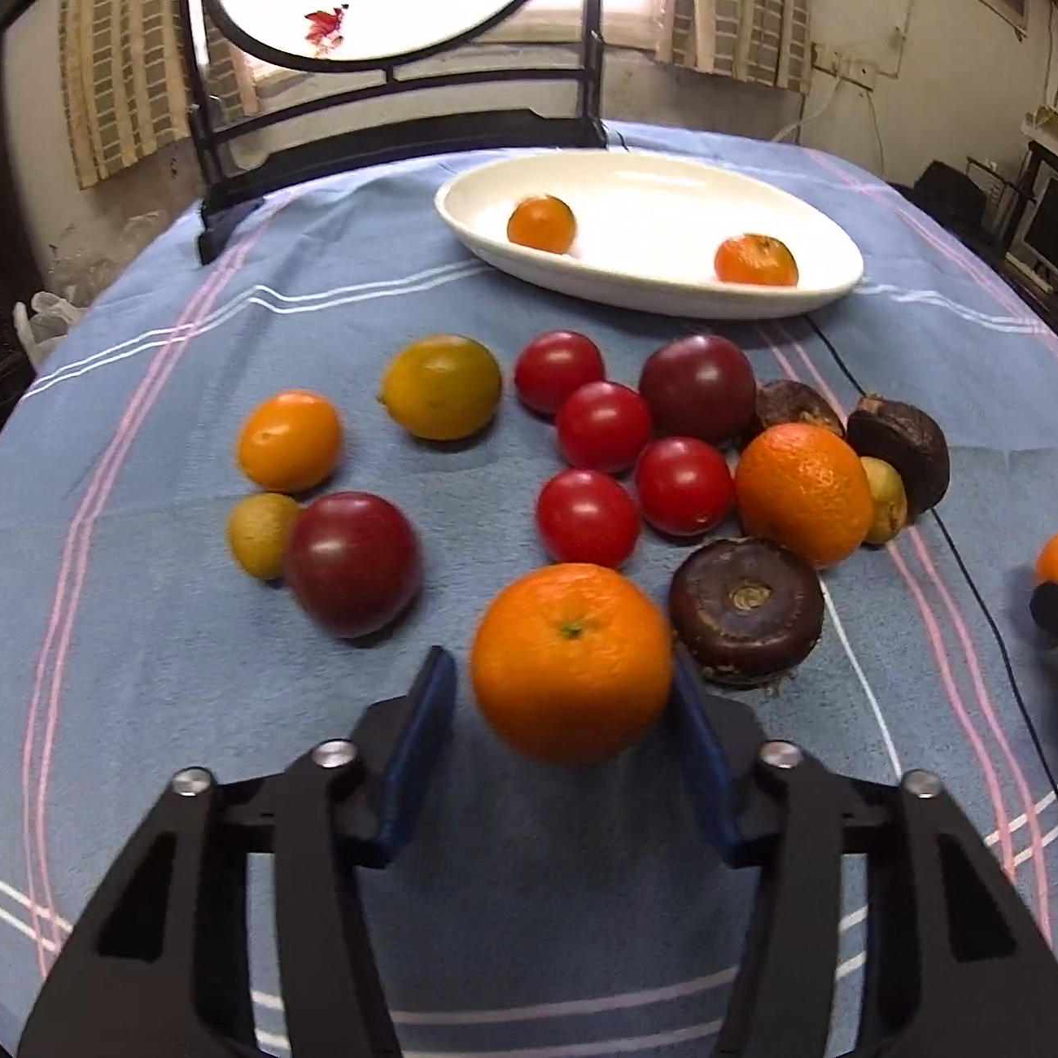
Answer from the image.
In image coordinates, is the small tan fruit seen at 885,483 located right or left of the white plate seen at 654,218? right
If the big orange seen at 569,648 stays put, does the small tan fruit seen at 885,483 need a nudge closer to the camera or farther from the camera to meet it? closer
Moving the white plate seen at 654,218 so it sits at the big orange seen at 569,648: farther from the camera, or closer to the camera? closer
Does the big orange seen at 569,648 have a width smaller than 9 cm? yes
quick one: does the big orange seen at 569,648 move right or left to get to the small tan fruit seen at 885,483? right
